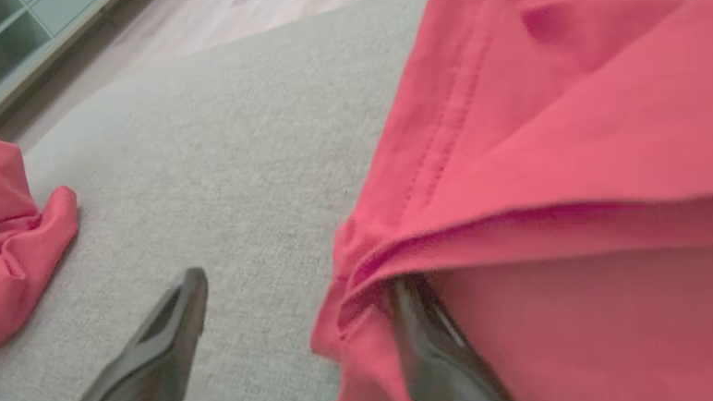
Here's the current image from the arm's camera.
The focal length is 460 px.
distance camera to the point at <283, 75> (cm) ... 29
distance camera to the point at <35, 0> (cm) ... 177
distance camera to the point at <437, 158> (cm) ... 11
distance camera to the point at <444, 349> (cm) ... 8
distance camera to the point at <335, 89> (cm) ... 25
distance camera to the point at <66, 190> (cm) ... 26
